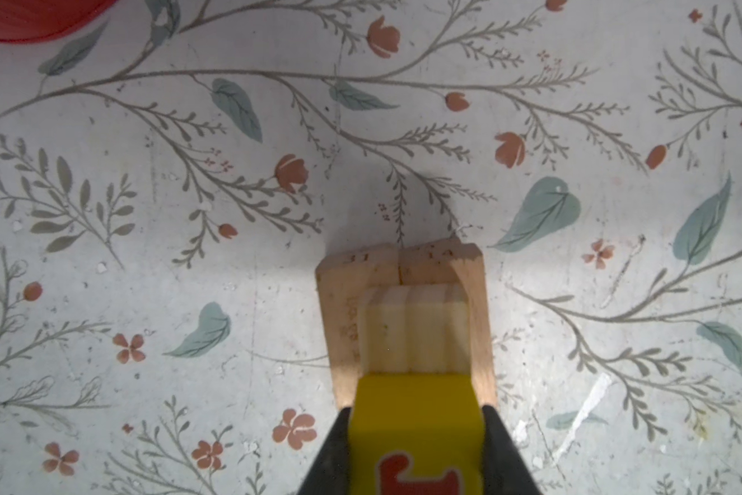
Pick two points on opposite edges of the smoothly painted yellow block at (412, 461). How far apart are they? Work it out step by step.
Physical span ≈ 2.7 cm
Edges: (350, 461), (480, 461)
Span in the image = 480 - 350 = 130 px
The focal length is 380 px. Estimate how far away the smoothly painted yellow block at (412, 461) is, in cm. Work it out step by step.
Distance from the camera = focal length × physical span / span in the image = 380 × 2.7 / 130 = 7.9 cm
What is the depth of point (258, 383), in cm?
14.6
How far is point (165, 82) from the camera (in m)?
0.128
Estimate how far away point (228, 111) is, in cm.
13.0
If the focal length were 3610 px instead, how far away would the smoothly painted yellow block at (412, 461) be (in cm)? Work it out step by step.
Distance from the camera = focal length × physical span / span in the image = 3610 × 2.7 / 130 = 75.0 cm
